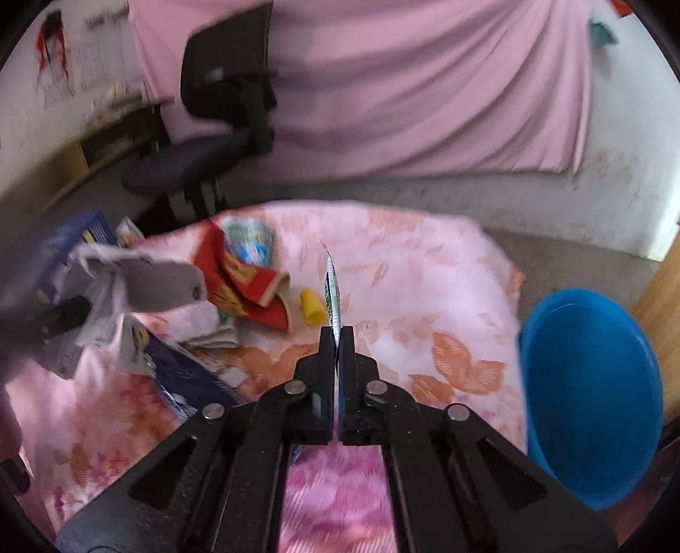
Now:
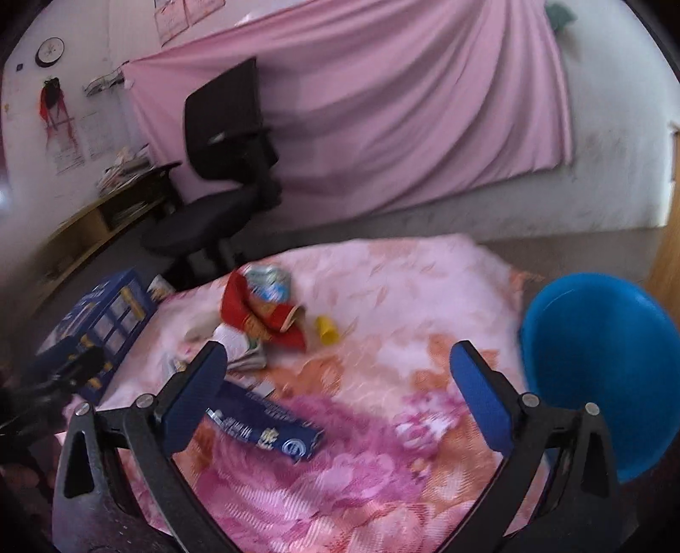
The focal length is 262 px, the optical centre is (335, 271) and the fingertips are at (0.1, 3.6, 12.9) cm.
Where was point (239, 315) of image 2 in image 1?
[211, 280]
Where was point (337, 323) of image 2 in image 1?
[326, 300]
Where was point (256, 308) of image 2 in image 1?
[232, 272]
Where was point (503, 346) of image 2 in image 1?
[510, 359]
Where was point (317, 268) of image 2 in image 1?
[306, 229]
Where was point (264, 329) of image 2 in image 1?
[239, 300]
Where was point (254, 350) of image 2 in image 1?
[226, 324]
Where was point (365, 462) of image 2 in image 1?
[352, 482]
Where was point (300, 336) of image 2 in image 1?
[282, 312]
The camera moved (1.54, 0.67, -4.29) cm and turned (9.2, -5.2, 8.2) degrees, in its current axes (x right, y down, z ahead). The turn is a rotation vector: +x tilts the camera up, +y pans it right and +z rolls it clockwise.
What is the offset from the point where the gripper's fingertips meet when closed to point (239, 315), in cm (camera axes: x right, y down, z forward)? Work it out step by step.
Match in image 1: (211, 280)
Lens distortion: small
Corrected for the turn = (211, 280) rotated by (-9.2, 5.2, -8.2) degrees = (242, 337)
Parallax in y = 337 - 315 = 22 px
Pixels from centre = 337 - 271 = 66 px
Depth = (focal length * move down - pixels from centre * move ahead) / parallax = (262 * 0.67 - 66 * (-4.29)) / 22 = (175.54 - (-283.14)) / 22 = 458.68 / 22 = 20.8 cm
Right of the camera ~ -8.1 cm
Down from the camera ~ 3.8 cm
From the fingertips = (right, down, depth) - fingertips = (-8.1, 3.8, 20.8) - (0.1, 3.6, 12.9) = (-8.2, 0.2, 7.9) cm
Between the fingers? no
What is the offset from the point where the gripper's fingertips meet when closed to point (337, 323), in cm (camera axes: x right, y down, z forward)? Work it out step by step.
Match in image 1: (326, 300)
Lens distortion: small
Corrected for the turn = (326, 300) rotated by (-9.2, 5.2, -8.2) degrees = (357, 343)
Parallax in x = 357 - 337 = 20 px
Pixels from centre = 357 - 335 = 22 px
Depth = (focal length * move right - pixels from centre * move ahead) / parallax = (262 * 1.54 - 22 * (-4.29)) / 20 = (403.48 - (-94.38)) / 20 = 497.86 / 20 = 24.9 cm
Right of the camera = (x - centre x) * depth / focal length = (337 - 335) * 24.9 / 262 = 0.2 cm
Down from the camera = (y - centre y) * depth / focal length = (323 - 271) * 24.9 / 262 = 4.9 cm
From the fingertips = (right, down, depth) - fingertips = (0.2, 4.9, 24.9) - (0.1, 3.6, 12.9) = (0.1, 1.3, 12.0) cm
Between the fingers? no
